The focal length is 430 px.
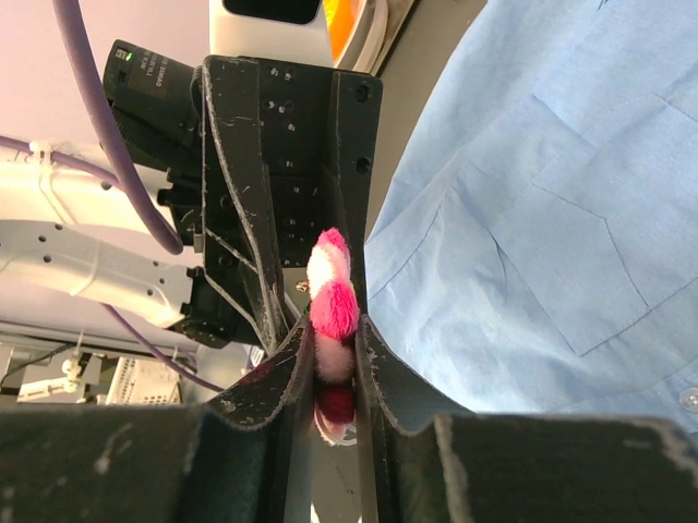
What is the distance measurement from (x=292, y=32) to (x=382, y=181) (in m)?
0.293

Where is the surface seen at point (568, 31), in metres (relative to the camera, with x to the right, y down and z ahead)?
(0.162, -0.173, 0.311)

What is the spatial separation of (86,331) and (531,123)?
81.9cm

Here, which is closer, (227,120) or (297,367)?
(297,367)

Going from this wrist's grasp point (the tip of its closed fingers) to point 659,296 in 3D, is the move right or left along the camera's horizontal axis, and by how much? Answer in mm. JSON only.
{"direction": "right", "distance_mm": 166}

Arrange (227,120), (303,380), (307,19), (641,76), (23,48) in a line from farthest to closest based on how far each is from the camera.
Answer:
(23,48) → (641,76) → (307,19) → (227,120) → (303,380)

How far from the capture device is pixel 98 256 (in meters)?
0.434

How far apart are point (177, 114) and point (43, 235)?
246mm

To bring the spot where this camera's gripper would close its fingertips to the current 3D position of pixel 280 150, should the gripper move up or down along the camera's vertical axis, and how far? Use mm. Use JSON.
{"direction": "up", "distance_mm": 74}

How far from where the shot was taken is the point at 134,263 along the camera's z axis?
46.2 centimetres

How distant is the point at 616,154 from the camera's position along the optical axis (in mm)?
259

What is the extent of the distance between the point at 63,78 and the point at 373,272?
0.592m

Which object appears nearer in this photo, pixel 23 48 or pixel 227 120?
pixel 227 120

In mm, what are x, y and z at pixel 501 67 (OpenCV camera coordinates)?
(128, -166, 356)

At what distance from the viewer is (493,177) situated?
0.325m

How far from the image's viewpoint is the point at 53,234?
0.406m

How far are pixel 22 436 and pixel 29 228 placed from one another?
0.451 metres

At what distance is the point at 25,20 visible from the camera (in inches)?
23.47

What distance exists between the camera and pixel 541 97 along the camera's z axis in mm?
315

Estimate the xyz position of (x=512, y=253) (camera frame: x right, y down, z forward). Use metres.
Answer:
(0.114, -0.008, 0.299)

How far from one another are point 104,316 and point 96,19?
1.630 ft

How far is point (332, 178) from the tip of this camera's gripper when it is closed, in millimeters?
76

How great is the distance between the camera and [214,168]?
0.622 ft

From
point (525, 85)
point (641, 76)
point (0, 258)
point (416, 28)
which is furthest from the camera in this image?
point (416, 28)

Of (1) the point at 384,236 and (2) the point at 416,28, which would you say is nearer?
(1) the point at 384,236

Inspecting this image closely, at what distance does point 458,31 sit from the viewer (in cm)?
43.4

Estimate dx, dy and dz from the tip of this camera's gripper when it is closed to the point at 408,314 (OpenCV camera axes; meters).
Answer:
(0.056, 0.023, 0.226)
